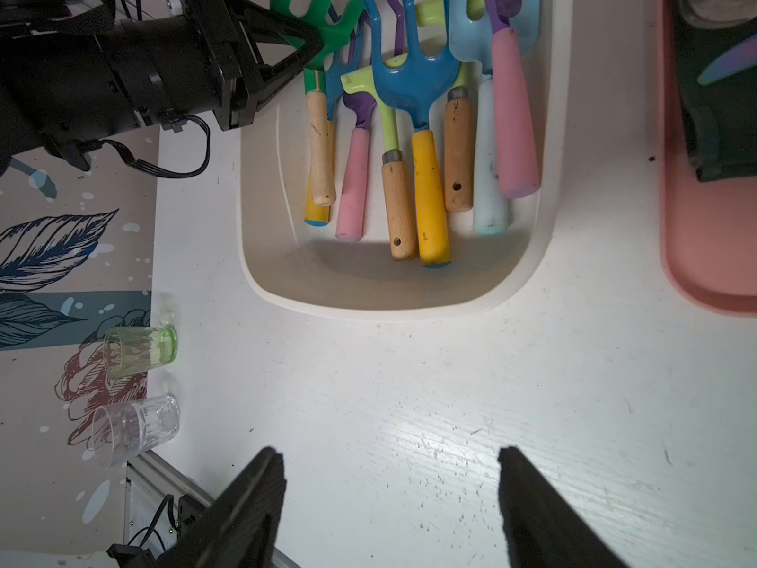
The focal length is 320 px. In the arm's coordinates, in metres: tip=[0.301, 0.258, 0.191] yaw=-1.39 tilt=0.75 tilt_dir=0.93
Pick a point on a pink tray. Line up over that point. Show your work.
Pink tray: at (741, 295)
Going straight down, the gripper lands at: (512, 365)
Offset right in the image ≈ 0.125 m
Offset up in the image ≈ 0.050 m
Image right, in the arm's axes = (cos(yaw), sin(yaw)) = (cos(-1.39), sin(-1.39)) = (0.180, -0.984)
Image up, in the arm's axes = (-sin(yaw), cos(yaw)) = (0.984, 0.180)
Move = offset right × image right + offset up × image up = 0.125 × (0.180, -0.984) + 0.050 × (0.984, 0.180) = (0.072, -0.114) m
Goal = tip + move = (0.301, 0.258) + (0.072, -0.114) = (0.373, 0.144) m
Distance to move = √(0.072² + (-0.114)²) = 0.135 m
Already lined up (within 0.02 m)? 0.135 ≥ 0.02, so no
